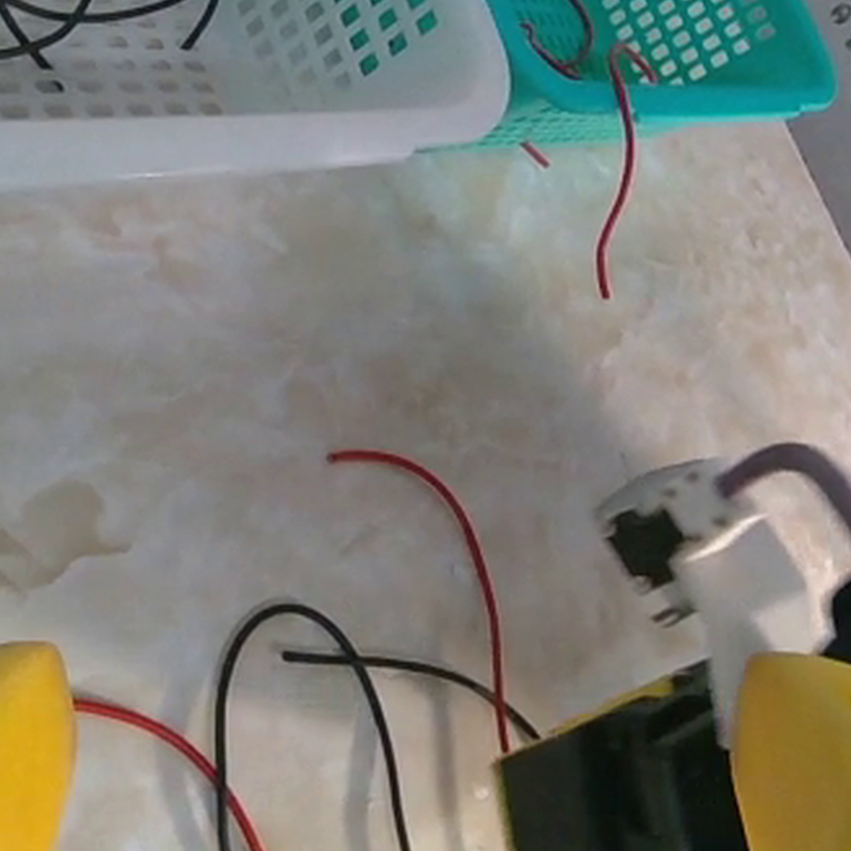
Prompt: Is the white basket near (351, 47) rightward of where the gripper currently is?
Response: no

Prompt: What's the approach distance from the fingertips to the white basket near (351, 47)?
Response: around 31.6cm

